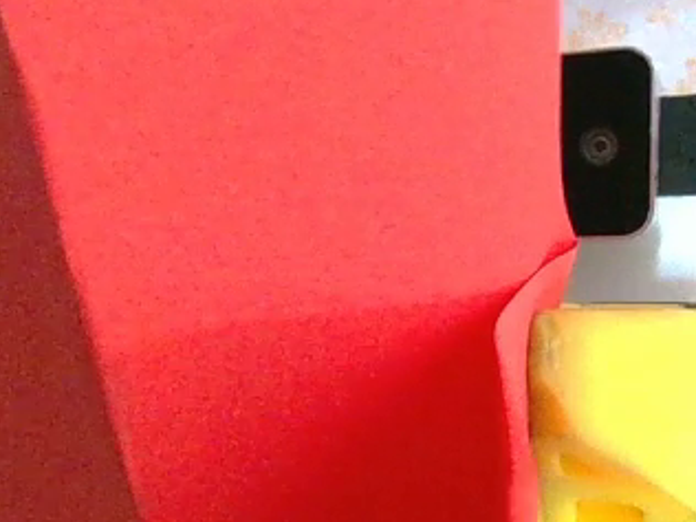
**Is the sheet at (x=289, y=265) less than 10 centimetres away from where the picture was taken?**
Yes.

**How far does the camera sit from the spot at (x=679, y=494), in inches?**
About 4.4 inches.

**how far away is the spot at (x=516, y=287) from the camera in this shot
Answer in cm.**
About 10.8 centimetres.

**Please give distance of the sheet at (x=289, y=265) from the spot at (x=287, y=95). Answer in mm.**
About 15 millimetres.

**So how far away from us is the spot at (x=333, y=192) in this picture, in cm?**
About 8.5 centimetres.

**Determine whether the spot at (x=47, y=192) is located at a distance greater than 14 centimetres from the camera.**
No.

